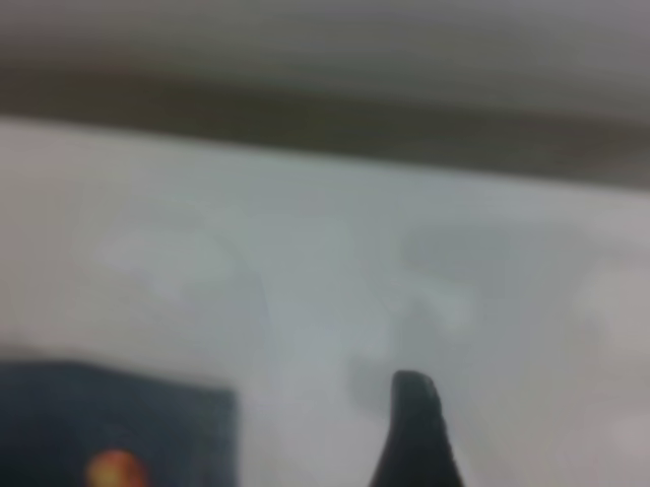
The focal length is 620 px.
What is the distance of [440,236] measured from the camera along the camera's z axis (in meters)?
0.353

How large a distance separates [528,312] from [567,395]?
0.160ft

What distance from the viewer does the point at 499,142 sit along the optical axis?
383 millimetres

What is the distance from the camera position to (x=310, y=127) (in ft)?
1.238

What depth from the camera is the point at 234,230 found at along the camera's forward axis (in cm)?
35.7

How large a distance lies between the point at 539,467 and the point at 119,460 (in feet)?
0.735

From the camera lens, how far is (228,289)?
353 mm

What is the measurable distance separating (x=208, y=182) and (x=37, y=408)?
152mm

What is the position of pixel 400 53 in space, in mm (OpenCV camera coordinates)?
(48, -117, 369)

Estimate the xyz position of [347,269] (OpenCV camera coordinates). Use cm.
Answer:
(1.6, 1.1, 35.3)

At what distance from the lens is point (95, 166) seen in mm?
363

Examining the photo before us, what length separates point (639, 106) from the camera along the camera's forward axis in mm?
385

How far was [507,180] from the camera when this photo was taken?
1.171 ft

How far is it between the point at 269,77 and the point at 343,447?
0.229 metres

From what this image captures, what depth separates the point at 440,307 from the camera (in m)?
0.349

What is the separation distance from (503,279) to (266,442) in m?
0.161

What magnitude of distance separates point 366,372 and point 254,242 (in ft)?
0.319

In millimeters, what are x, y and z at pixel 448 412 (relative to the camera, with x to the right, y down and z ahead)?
(71, 90, 342)
